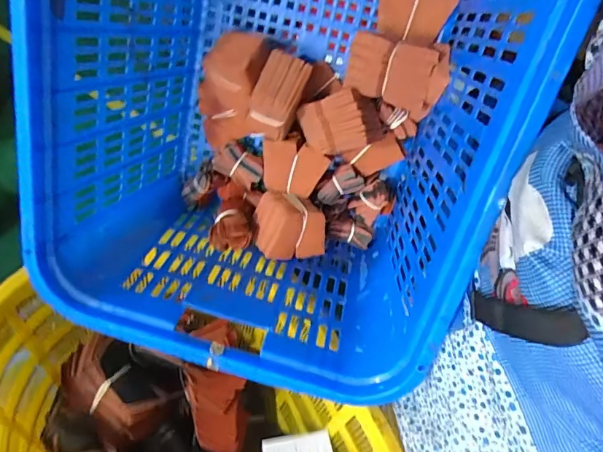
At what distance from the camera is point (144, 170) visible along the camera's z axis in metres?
0.649

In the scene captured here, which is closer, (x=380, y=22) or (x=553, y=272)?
(x=553, y=272)

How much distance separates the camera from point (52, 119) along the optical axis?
445 mm

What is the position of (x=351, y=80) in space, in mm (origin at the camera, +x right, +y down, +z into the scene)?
(65, -191, 589)

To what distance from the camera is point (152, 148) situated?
64.8cm

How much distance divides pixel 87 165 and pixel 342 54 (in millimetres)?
391

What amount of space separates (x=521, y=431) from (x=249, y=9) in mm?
608

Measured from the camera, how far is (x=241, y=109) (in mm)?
658

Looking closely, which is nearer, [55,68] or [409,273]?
[55,68]

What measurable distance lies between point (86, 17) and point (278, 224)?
33.8 centimetres

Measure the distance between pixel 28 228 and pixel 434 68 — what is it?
506 mm

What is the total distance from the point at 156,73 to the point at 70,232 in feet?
0.780

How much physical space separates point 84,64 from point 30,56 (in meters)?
0.066

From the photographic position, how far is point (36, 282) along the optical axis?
488 mm

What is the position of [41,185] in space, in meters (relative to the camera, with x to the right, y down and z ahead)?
(-0.275, -0.043, 0.465)

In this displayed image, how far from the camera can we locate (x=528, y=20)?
0.385 meters

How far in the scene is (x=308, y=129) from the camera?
637 millimetres

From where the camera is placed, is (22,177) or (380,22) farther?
(380,22)

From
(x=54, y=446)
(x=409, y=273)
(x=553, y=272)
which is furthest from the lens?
(x=54, y=446)

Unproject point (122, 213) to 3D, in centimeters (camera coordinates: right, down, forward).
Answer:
(-24.9, -1.7, 61.3)

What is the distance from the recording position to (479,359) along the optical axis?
407 mm

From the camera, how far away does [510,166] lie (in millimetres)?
375

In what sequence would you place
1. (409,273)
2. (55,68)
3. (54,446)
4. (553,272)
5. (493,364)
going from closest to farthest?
(553,272) < (493,364) < (55,68) < (409,273) < (54,446)
